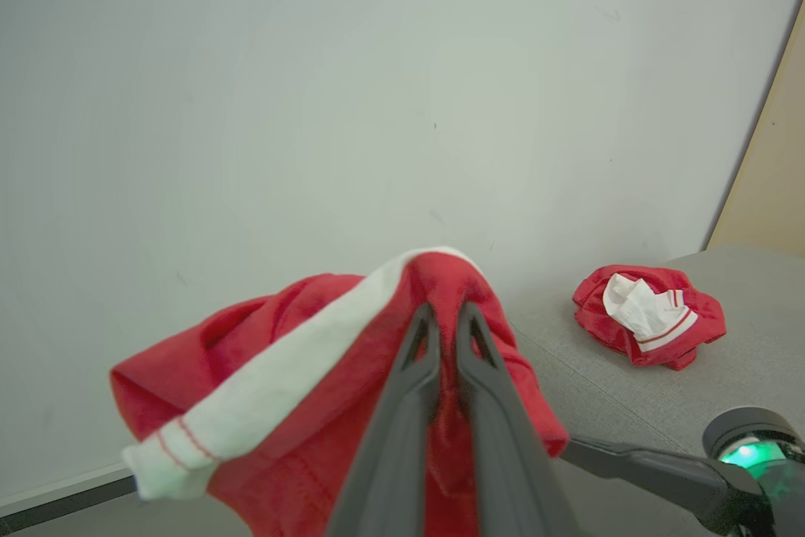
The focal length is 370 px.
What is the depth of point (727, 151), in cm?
133.2
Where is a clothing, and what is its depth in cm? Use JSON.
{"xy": [645, 314], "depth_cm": 46.9}
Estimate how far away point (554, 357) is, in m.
0.532
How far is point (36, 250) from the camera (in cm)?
41.6
